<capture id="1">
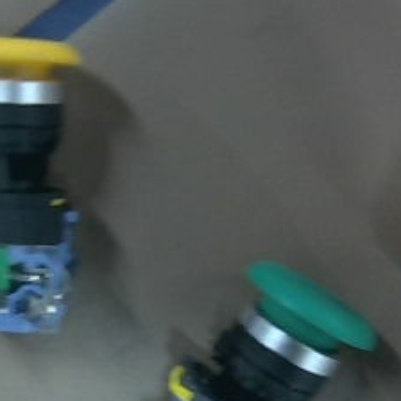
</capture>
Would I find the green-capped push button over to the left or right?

right

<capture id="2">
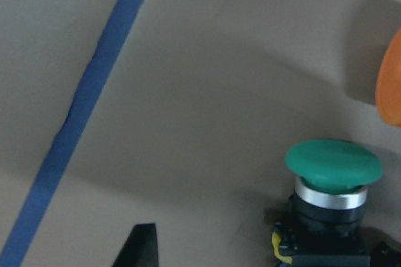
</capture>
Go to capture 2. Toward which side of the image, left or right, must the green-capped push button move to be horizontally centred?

left

